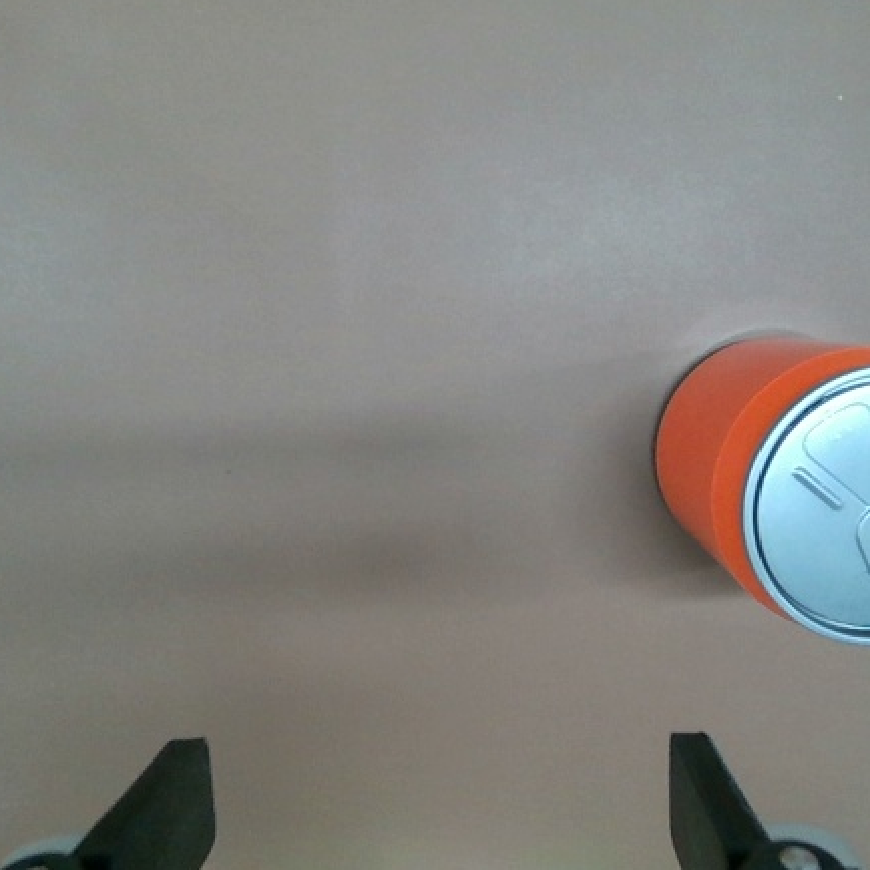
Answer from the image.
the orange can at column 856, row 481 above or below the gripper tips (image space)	above
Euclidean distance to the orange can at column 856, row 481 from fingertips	35.0 cm
